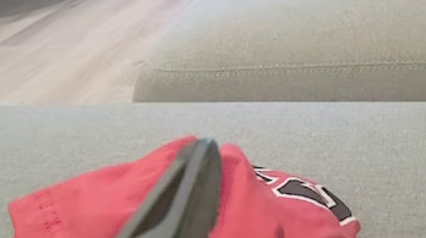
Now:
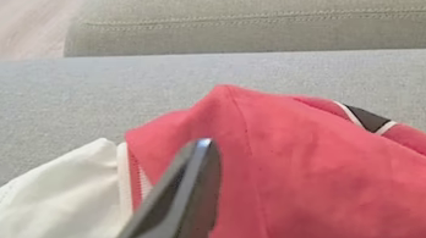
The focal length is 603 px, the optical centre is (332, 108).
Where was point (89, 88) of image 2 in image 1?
[164, 133]
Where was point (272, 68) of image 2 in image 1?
[342, 119]
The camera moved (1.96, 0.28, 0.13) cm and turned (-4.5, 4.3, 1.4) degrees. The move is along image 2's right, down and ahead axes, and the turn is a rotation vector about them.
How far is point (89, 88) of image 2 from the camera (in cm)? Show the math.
Match in image 1: (164, 133)
Lens distortion: small
Without the rotation = (164, 133) rotated by (4.5, -4.3, -1.4) degrees = (114, 90)
Parallax in x = 114 − 89 = 25 px
Pixels from centre = 114 − 332 = -218 px
Depth = (focal length × move right − pixels from centre × move ahead) ÷ parallax = (603 × 1.96 − (-218) × 0.13) ÷ 25 = (1181.88 − (-28.34)) ÷ 25 = 1210.22 ÷ 25 = 48.4 cm
